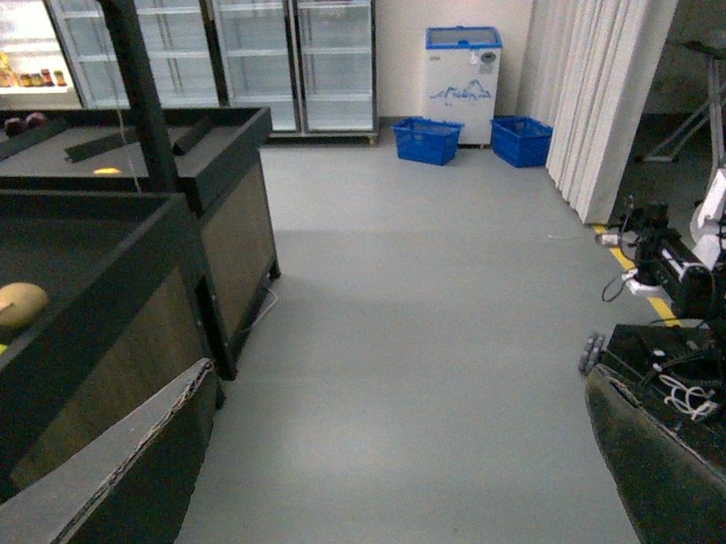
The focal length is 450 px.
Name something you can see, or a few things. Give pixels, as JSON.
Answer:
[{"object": "white freezer", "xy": [462, 74]}]

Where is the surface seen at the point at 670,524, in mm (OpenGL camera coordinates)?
(53, -42, -77)

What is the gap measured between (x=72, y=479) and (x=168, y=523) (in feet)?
0.08

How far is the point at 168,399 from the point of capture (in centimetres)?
8.3

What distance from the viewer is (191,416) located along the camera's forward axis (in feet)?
0.28

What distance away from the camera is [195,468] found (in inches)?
3.54

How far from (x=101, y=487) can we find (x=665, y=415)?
93 millimetres

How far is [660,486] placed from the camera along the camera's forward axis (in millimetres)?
78

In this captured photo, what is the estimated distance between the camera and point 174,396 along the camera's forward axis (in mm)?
84

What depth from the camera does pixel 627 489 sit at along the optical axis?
0.09m

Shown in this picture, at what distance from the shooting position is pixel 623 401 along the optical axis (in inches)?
3.41

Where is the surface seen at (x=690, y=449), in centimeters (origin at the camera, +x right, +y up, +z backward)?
(5.3, -2.8, -7.2)

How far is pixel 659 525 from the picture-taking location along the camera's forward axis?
0.259 ft
